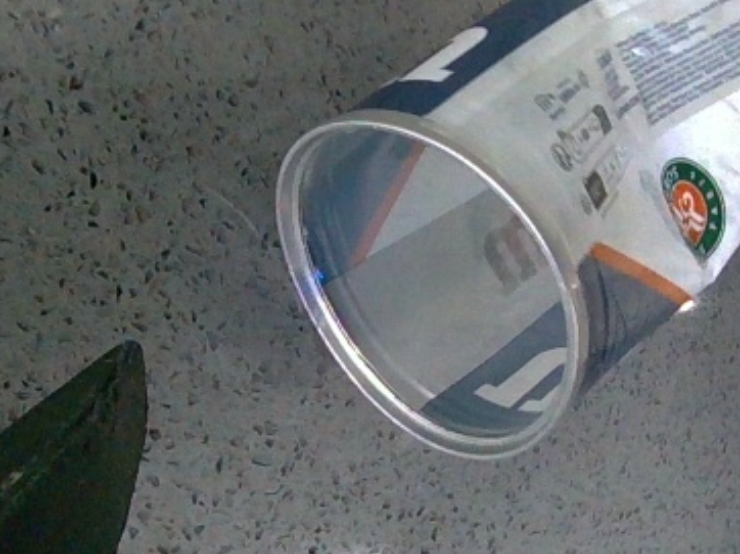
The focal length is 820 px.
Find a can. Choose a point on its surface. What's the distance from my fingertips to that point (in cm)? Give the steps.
Where the fingertips would meet: at (469, 380), depth: about 10.2 cm
Can: at (536, 195), depth: about 14.5 cm
Ahead = object depth - fingertip depth = 14.5 - 10.2 = 4.3 cm
Right of the fingertips: about 1.6 cm
Down from the fingertips: about -2.4 cm
Total distance = sqrt(ahead^2 + right^2 + down^2) = sqrt(4.3^2 + 1.6^2 + (-2.4)^2) = 5.2 cm
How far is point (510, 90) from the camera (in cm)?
15.6
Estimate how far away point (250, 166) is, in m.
0.189
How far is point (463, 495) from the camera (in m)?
0.222
